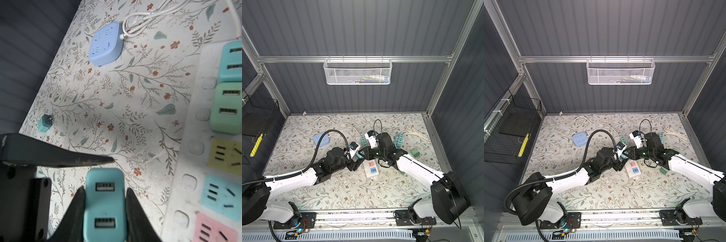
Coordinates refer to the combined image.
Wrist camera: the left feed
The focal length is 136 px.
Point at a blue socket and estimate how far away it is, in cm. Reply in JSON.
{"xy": [222, 196], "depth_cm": 14.7}
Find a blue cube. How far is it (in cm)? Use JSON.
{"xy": [106, 43], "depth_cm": 35.1}
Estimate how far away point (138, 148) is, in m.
0.252
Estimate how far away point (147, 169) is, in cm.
23.3
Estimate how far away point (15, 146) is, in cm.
9.7
